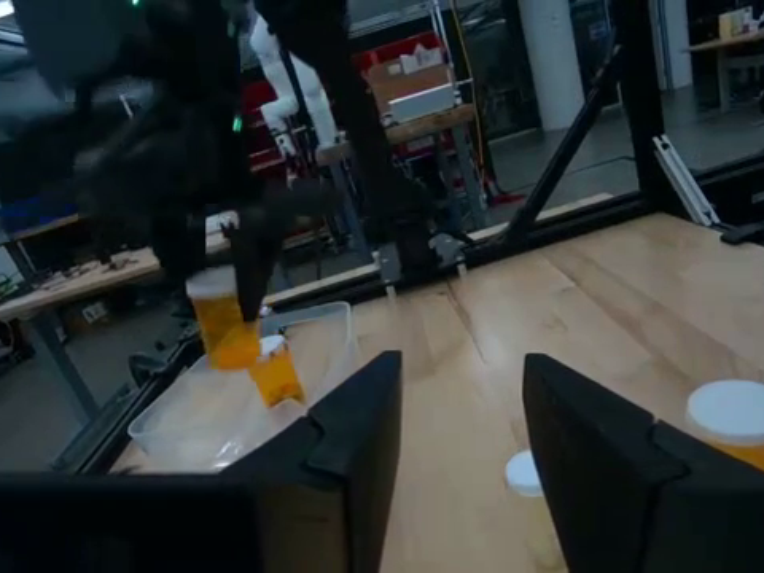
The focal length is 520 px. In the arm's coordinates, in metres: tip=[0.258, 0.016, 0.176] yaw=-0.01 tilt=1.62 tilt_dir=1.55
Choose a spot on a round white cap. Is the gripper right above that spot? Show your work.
Round white cap: at (210, 284)
Where the gripper would land: below the picture
Error right in the picture ≈ -0.175 m
Error up in the picture ≈ 0.253 m
Picture right, in the arm's axes = (cos(yaw), sin(yaw)) = (cos(-0.01), sin(-0.01)) = (1.000, -0.010)
Picture up, in the arm's axes = (-sin(yaw), cos(yaw)) = (0.010, 1.000)
Move = error right × picture right + error up × picture up = -0.175 × (1.000, -0.010) + 0.253 × (0.010, 1.000) = (-0.172, 0.255) m
Target = tip + move = (0.258, 0.016) + (-0.172, 0.255) = (0.086, 0.271) m
Length of the move = √((-0.172)² + 0.255²) = 0.308 m
Lined up (within 0.02 m)? 0.308 ≥ 0.02, so no
